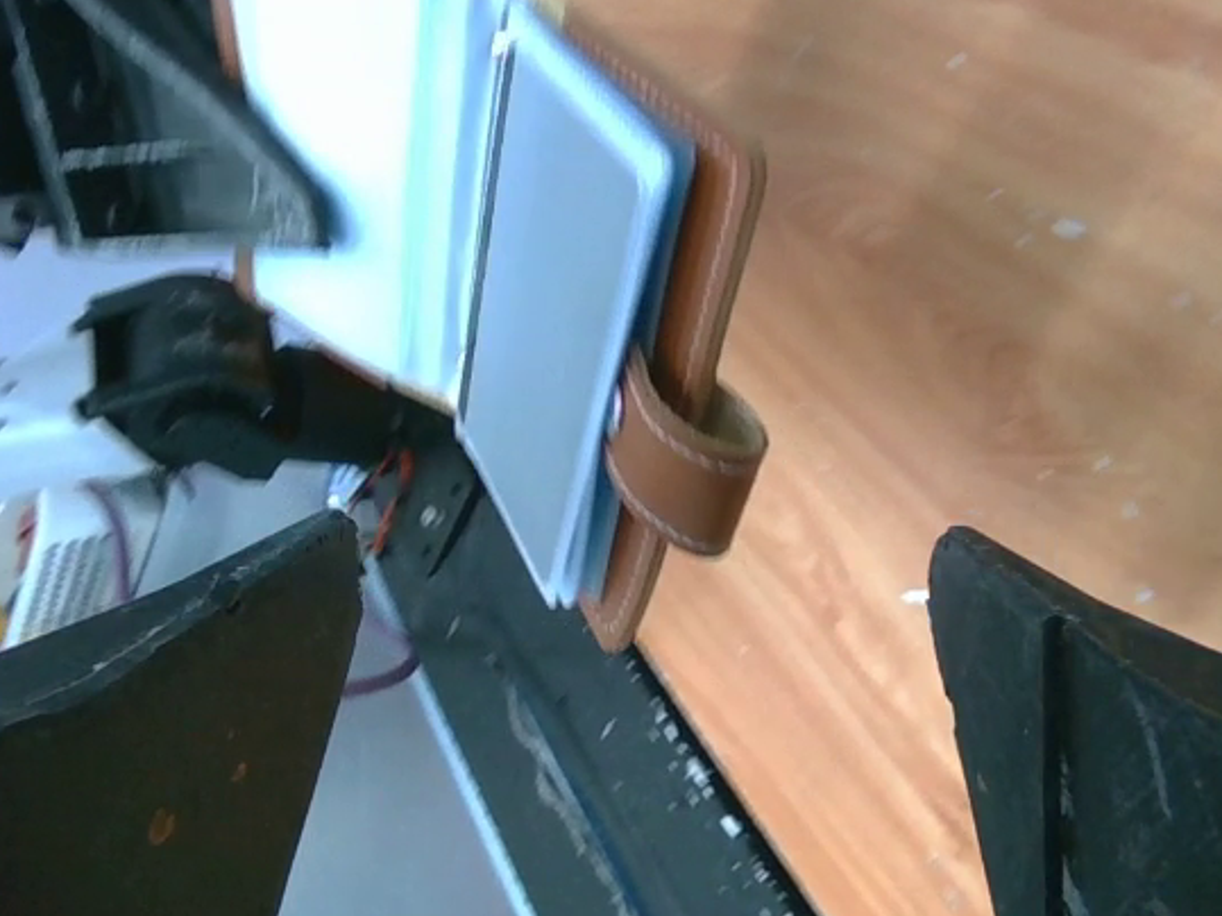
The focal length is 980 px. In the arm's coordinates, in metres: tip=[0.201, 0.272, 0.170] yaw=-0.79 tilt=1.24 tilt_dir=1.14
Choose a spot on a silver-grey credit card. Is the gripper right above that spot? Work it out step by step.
Silver-grey credit card: pixel (567, 325)
Spot straight below the gripper: (670, 538)
Offset right in the image: about -0.014 m
Offset up in the image: about 0.035 m
Image right, in the arm's axes = (cos(yaw), sin(yaw)) = (cos(-0.79), sin(-0.79)) = (0.704, -0.710)
Image up, in the arm's axes = (-sin(yaw), cos(yaw)) = (0.710, 0.704)
Move = offset right * image right + offset up * image up = -0.014 * (0.704, -0.710) + 0.035 * (0.710, 0.704) = (0.015, 0.035) m
Target = tip + move = (0.201, 0.272) + (0.015, 0.035) = (0.216, 0.307) m
Length of the move = sqrt(0.015^2 + 0.035^2) = 0.038 m
Lined up (within 0.02 m)? 0.038 >= 0.02, so no
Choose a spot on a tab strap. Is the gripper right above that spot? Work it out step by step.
Tab strap: pixel (683, 459)
Spot straight below the gripper: (670, 538)
Offset right in the image: about 0.008 m
Offset up in the image: about 0.010 m
Image right, in the arm's axes = (cos(yaw), sin(yaw)) = (cos(-0.79), sin(-0.79)) = (0.704, -0.710)
Image up, in the arm's axes = (-sin(yaw), cos(yaw)) = (0.710, 0.704)
Move = offset right * image right + offset up * image up = 0.008 * (0.704, -0.710) + 0.010 * (0.710, 0.704) = (0.013, 0.001) m
Target = tip + move = (0.201, 0.272) + (0.013, 0.001) = (0.214, 0.273) m
Length of the move = sqrt(0.013^2 + 0.001^2) = 0.013 m
Lined up (within 0.02 m)? 0.013 < 0.02, so yes
